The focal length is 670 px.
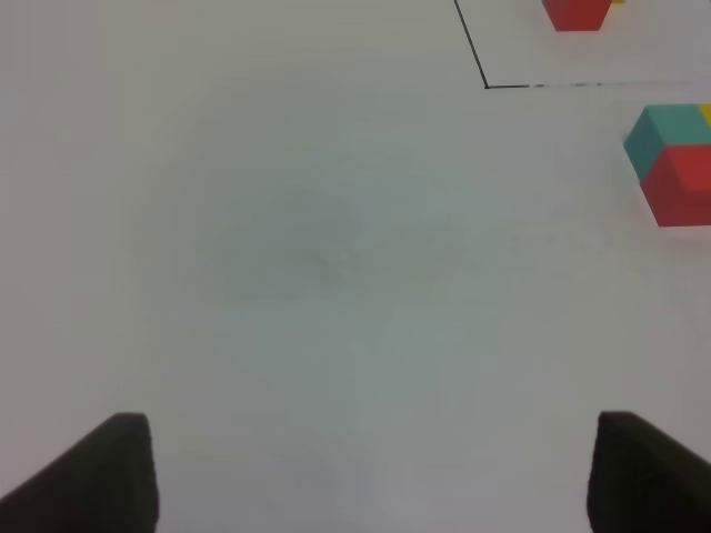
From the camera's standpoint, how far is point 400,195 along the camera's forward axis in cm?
44.7

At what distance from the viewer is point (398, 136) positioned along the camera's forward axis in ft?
1.57

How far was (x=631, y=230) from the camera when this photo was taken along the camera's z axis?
1.446ft

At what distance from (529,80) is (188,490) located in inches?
15.04

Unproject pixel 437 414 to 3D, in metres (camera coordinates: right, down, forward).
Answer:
(0.044, 0.081, 0.359)

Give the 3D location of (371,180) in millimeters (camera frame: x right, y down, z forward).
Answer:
(12, -55, 453)

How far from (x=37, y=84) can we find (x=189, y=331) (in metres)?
0.24

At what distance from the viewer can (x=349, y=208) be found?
439mm

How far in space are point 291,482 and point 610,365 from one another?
0.616ft

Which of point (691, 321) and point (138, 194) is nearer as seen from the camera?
point (691, 321)

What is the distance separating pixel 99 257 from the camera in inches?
15.95

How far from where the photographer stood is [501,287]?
409mm

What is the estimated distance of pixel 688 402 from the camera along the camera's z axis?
0.37 meters

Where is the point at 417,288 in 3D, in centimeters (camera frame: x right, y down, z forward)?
(3.8, 1.5, 40.5)

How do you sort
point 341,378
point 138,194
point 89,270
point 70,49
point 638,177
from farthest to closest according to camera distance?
point 70,49 > point 638,177 > point 138,194 > point 89,270 > point 341,378

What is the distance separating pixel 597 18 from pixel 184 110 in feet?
1.11

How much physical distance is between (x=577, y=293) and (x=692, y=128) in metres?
0.14

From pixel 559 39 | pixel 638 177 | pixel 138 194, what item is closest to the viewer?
pixel 138 194

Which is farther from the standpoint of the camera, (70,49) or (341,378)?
(70,49)

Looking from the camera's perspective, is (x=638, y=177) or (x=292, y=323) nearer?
(x=292, y=323)

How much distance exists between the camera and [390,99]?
50.0 centimetres

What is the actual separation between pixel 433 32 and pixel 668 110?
192 mm

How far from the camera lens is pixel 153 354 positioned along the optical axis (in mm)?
370
